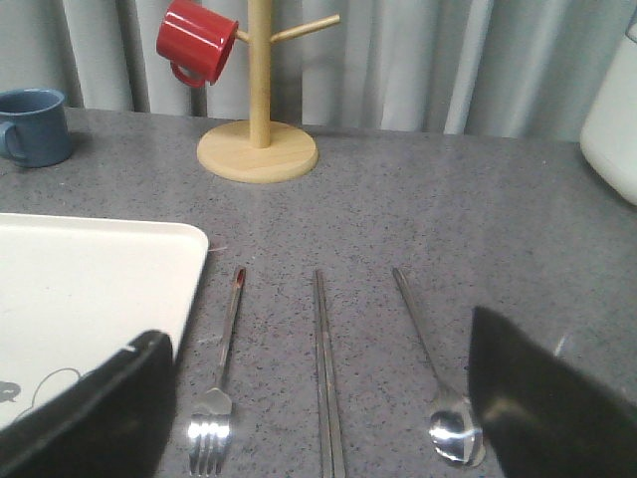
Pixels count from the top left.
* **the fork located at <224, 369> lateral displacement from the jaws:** left by 7.0 centimeters
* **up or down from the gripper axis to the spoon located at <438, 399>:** down
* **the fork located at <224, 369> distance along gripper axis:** 19.6 centimeters
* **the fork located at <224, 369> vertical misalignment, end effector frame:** down by 14.8 centimeters
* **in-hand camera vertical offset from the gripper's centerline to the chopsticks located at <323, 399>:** down by 15.8 centimeters
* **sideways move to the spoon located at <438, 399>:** right by 8.1 centimeters
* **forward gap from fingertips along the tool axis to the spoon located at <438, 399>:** 18.2 centimeters
